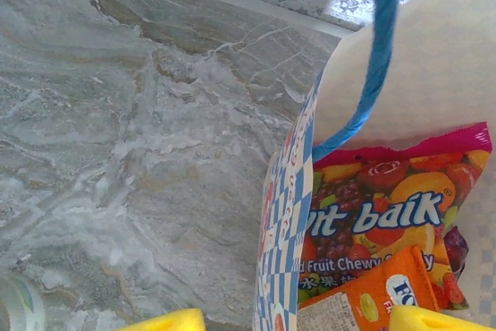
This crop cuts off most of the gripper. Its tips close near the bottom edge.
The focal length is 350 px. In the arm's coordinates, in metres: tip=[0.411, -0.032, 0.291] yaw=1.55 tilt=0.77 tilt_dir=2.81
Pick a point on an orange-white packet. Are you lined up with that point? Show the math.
Orange-white packet: pixel (344, 322)
Going straight down, the gripper lands at: (215, 301)
Error right in the image ≈ 0.077 m
Error up in the image ≈ -0.011 m
Image right, in the arm's axes = (cos(yaw), sin(yaw)) = (cos(1.55), sin(1.55)) = (0.021, 1.000)
Image up, in the arm's axes = (-sin(yaw), cos(yaw)) = (-1.000, 0.021)
Move = error right × image right + error up × image up = 0.077 × (0.021, 1.000) + (-0.011) × (-1.000, 0.021) = (0.013, 0.077) m
New position = tip + move = (0.411, -0.032) + (0.013, 0.077) = (0.424, 0.045) m
Distance to move = √(0.013² + 0.077²) = 0.078 m
Lined up (within 0.02 m)? 0.078 ≥ 0.02, so no
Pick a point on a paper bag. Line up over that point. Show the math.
Paper bag: pixel (477, 56)
Going straight down, the gripper lands at: (215, 301)
Error right in the image ≈ 0.112 m
Error up in the image ≈ 0.130 m
Image right, in the arm's axes = (cos(yaw), sin(yaw)) = (cos(1.55), sin(1.55)) = (0.021, 1.000)
Image up, in the arm's axes = (-sin(yaw), cos(yaw)) = (-1.000, 0.021)
Move = error right × image right + error up × image up = 0.112 × (0.021, 1.000) + 0.130 × (-1.000, 0.021) = (-0.128, 0.115) m
New position = tip + move = (0.411, -0.032) + (-0.128, 0.115) = (0.283, 0.083) m
Distance to move = √((-0.128)² + 0.115²) = 0.172 m
Lined up already (within 0.02 m)? 0.172 ≥ 0.02, so no
